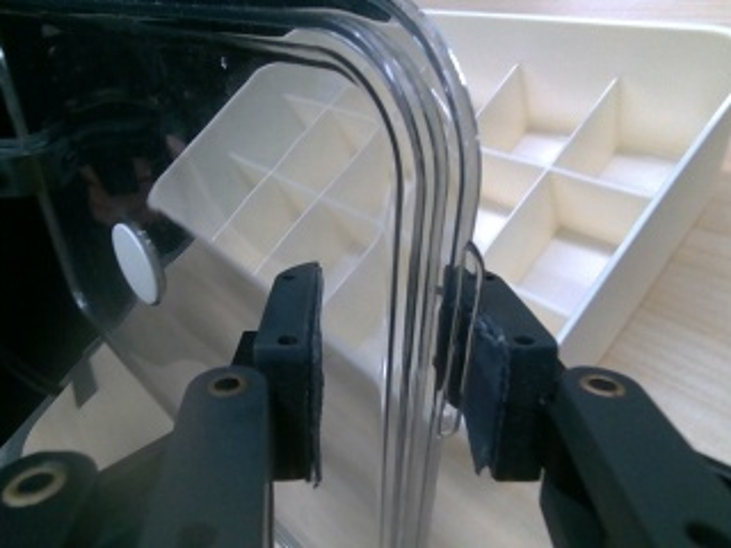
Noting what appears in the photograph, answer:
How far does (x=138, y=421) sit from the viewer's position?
1.101ft

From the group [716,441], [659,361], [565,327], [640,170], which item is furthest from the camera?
[640,170]

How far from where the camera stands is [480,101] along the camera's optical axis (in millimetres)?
327

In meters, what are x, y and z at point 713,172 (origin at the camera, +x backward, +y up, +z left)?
(-0.225, 0.045, -0.153)

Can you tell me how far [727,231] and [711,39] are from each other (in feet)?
0.284

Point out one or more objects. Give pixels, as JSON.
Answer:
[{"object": "cream tray", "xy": [588, 172]}]

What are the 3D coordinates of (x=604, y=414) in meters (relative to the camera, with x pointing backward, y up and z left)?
(-0.066, -0.018, -0.031)

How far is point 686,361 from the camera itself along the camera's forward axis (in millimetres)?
217

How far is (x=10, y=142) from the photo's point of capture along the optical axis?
0.278 meters

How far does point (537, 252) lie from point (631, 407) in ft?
0.679

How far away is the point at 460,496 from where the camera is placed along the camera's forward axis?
22.5 cm

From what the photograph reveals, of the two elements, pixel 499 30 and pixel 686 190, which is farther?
pixel 499 30

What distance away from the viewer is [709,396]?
0.207 m

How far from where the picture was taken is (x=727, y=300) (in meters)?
0.224

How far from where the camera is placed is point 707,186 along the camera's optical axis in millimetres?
227

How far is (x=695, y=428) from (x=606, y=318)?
0.189 ft

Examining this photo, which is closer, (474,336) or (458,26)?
(474,336)

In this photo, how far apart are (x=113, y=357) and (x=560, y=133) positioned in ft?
1.187
